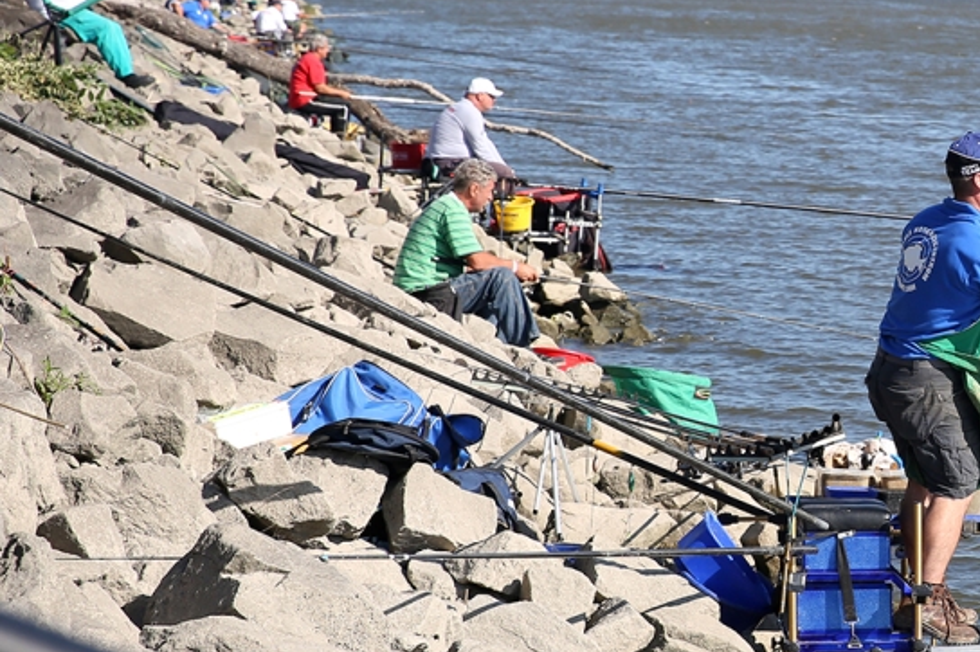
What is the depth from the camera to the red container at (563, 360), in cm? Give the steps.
Edges: (531, 350), (595, 362)
Actual span across the line of sight ≈ 33.4 cm
Span in pixels = sqrt((595 - 531)^2 + (362 - 350)^2) = 65 px
Focal length ≈ 3430 px
Depth = focal length * actual span / span in pixels = 3430 * 33.4 / 65 = 1762.5 cm
